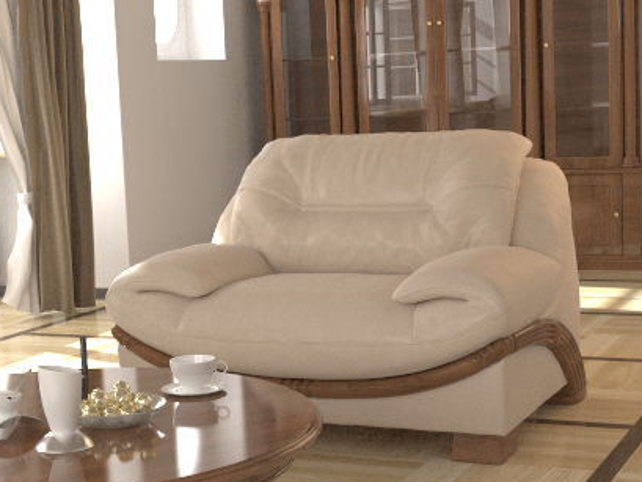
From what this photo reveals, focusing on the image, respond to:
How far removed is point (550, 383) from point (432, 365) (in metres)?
0.56

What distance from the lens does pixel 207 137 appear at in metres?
8.04

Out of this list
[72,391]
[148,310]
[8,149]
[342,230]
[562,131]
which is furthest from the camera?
[562,131]

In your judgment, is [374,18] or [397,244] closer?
[397,244]

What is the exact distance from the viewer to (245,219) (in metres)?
4.72

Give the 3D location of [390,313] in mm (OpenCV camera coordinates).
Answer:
(195, 206, 3972)

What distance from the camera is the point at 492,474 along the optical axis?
380 centimetres

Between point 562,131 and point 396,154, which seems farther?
point 562,131

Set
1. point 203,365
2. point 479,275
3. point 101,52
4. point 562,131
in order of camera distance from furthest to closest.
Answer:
1. point 562,131
2. point 101,52
3. point 479,275
4. point 203,365

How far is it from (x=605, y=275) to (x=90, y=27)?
9.83 ft

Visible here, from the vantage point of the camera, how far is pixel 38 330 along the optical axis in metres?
6.42

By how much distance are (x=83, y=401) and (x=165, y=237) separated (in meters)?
4.74

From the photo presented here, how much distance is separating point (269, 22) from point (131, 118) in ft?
4.90

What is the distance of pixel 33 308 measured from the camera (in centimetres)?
677

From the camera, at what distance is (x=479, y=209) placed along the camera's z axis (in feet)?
14.4

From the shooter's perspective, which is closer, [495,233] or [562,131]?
[495,233]

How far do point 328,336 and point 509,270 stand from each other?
1.79ft

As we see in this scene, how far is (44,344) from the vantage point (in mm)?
6047

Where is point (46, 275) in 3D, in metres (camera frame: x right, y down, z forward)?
(-1.34, 0.17, 6.71)

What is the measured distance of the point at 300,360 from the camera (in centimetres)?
406

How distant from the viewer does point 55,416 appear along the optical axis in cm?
266

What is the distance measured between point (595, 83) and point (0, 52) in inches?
126

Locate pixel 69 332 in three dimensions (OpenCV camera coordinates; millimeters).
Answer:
(-1157, 419, 6347)
